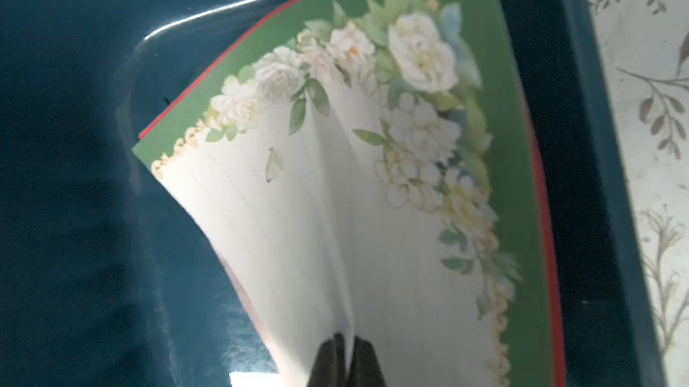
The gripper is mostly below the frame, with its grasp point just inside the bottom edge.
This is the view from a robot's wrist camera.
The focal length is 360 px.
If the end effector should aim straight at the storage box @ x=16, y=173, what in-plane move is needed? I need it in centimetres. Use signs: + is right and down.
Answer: -10.0, -3.5
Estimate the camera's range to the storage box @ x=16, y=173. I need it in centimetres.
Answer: 10.8
